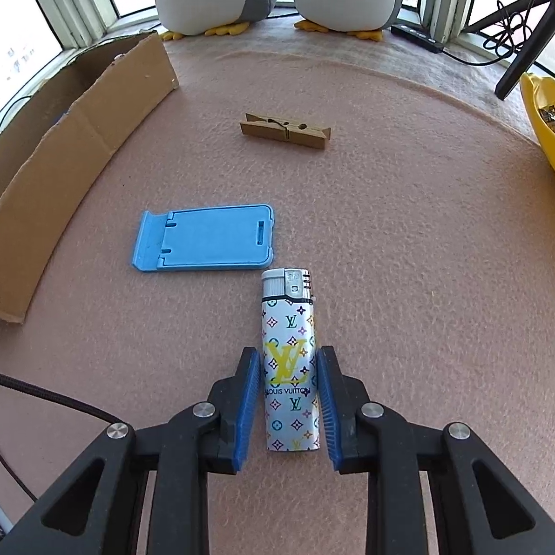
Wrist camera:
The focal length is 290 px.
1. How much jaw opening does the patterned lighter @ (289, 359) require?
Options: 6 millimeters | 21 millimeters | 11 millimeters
21 millimeters
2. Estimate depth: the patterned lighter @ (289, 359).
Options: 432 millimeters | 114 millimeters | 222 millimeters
114 millimeters
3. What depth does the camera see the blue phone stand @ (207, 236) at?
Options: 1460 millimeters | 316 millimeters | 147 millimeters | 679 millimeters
147 millimeters
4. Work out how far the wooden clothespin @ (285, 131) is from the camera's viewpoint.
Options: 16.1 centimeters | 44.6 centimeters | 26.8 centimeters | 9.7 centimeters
16.1 centimeters
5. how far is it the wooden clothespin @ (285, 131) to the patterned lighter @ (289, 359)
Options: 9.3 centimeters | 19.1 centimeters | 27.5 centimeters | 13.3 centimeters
13.3 centimeters
